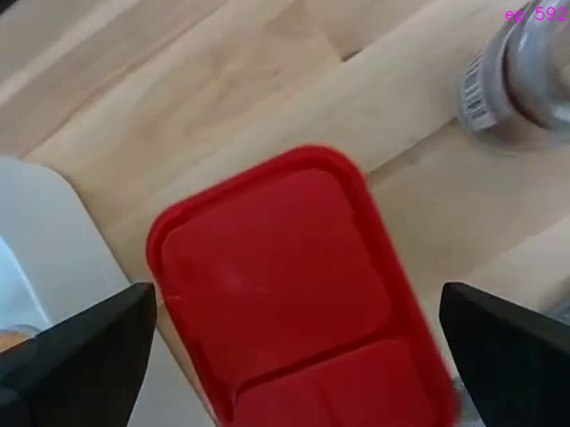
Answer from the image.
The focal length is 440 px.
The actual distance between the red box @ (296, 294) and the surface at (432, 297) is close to 9.4 cm.
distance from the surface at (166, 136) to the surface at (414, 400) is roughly 13.0 cm
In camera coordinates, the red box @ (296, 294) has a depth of 8.6 cm.
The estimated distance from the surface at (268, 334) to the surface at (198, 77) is 11.5 cm.
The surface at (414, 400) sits 8.5 cm from the camera.
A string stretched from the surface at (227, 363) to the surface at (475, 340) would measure 5.2 cm.
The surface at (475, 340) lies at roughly 9.4 cm from the camera.
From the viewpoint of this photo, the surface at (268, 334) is 8.7 cm away.
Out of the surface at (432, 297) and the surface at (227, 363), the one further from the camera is the surface at (432, 297).
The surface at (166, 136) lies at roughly 17.1 cm from the camera.
